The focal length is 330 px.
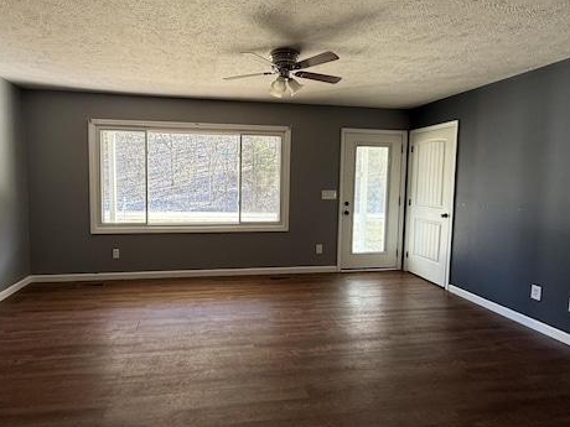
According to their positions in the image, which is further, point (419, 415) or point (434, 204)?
point (434, 204)

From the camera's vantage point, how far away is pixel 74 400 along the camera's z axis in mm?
1934

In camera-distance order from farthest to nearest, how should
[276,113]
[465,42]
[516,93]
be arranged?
1. [276,113]
2. [516,93]
3. [465,42]

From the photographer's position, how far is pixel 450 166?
4386 millimetres

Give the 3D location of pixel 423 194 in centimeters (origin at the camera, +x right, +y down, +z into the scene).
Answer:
(189, -27, 488)

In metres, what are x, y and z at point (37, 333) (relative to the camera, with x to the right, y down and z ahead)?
(-2.14, 1.04, 2.69)

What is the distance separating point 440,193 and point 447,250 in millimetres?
733

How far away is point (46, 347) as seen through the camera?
2492 millimetres

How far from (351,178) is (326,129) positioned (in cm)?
81

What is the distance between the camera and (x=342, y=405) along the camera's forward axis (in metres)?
2.10

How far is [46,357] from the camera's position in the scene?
7.73 feet

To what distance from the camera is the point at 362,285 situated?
177 inches

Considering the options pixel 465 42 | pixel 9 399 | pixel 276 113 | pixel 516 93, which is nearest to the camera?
pixel 9 399

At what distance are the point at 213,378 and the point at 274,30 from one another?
96.0 inches

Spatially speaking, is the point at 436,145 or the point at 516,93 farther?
the point at 436,145

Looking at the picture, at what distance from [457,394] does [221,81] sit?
3.37 metres

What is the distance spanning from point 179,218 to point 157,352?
217 cm

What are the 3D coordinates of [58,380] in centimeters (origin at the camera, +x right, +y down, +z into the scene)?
(-151, 111, 210)

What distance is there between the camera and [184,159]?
14.2ft

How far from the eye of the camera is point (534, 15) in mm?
2218

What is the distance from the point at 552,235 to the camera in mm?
3276

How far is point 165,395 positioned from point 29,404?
79cm

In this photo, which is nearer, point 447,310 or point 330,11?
point 330,11
